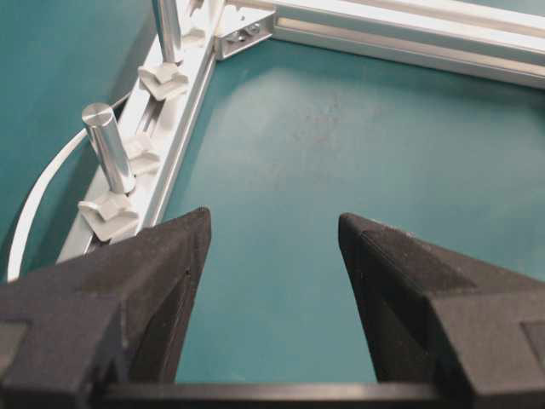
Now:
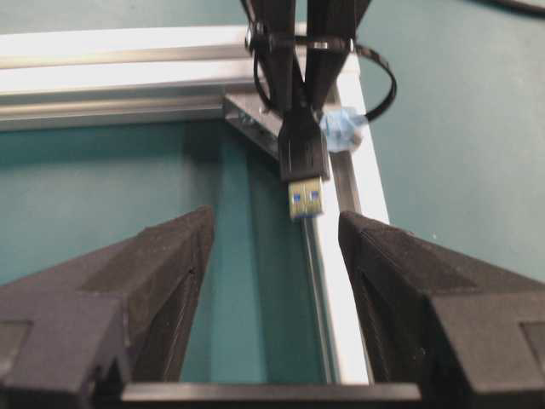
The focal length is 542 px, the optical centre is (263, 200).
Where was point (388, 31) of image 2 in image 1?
out of view
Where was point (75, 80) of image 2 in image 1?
[476, 33]
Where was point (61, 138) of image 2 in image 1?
[436, 76]
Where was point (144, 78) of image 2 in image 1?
[526, 43]
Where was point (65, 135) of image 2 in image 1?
[439, 74]
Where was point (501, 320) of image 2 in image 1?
on the gripper
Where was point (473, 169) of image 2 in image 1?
out of view
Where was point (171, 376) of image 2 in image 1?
on the gripper
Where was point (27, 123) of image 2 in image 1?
[420, 58]
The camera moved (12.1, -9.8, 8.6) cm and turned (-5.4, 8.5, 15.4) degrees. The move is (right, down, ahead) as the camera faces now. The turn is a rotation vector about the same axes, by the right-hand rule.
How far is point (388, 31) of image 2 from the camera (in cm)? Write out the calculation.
Same point in image 1: out of view, so can't triangulate
Depth ≈ 28.4 cm
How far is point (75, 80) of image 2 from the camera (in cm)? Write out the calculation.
Same point in image 1: (476, 33)
Lens distortion: small
With the camera's turn undone = (476, 33) rotated by (5.4, -8.5, -15.4) degrees = (337, -57)
Disparity in x = 337 − 75 = 262 px
Pixels from centre = 337 − 263 = 74 px
Depth = (focal length × move right − pixels from centre × move ahead) ÷ disparity = (542 × 12.1 − 74 × 8.6) ÷ 262 = (6558.2 − 636.4) ÷ 262 = 5921.8 ÷ 262 = 22.6 cm
